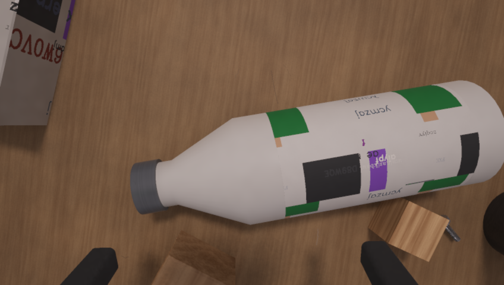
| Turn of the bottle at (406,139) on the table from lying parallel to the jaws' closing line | 8 deg |
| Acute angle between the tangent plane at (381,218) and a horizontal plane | 90 deg |
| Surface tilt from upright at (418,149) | 89 deg |
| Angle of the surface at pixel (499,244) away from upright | 6 deg |
